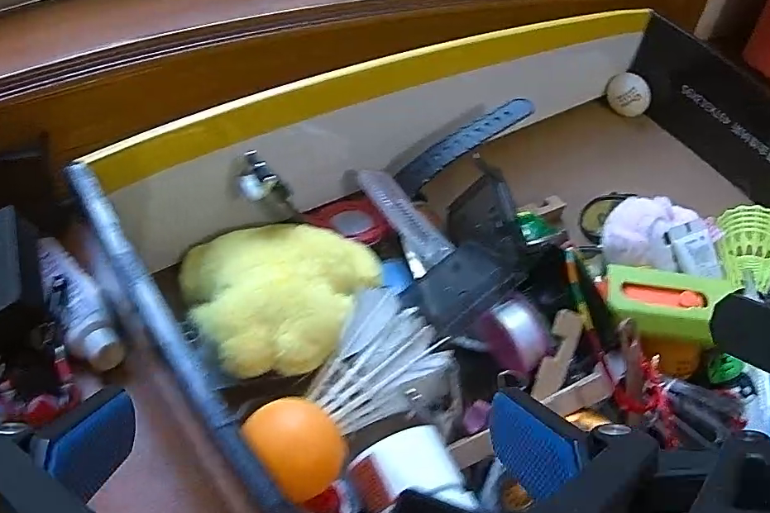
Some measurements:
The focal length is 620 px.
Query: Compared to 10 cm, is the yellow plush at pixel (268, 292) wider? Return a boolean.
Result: False
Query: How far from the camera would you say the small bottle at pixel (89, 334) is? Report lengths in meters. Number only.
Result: 0.285
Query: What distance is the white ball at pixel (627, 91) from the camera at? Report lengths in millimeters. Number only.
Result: 488
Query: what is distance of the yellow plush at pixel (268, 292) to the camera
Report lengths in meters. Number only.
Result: 0.266
